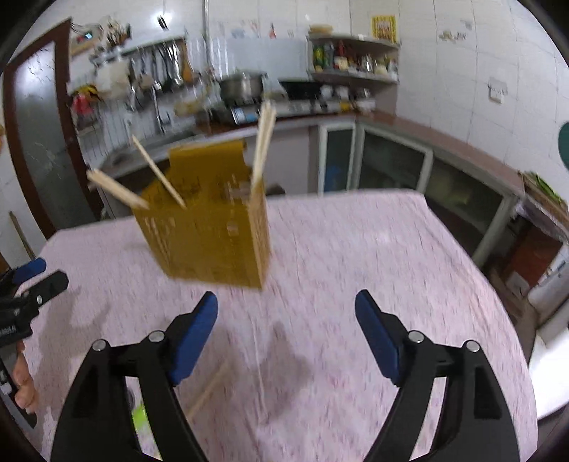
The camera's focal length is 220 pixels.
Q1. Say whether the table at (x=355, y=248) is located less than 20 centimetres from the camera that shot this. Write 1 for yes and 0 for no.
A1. 0

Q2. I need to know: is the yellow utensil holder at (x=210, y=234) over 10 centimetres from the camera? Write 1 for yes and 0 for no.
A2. 1

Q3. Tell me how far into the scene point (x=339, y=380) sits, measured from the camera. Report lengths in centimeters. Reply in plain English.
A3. It's 18.1 centimetres away.

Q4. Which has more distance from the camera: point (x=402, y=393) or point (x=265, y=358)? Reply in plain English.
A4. Point (x=265, y=358) is farther.

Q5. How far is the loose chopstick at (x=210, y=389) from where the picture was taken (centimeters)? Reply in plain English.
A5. 17.5 centimetres.

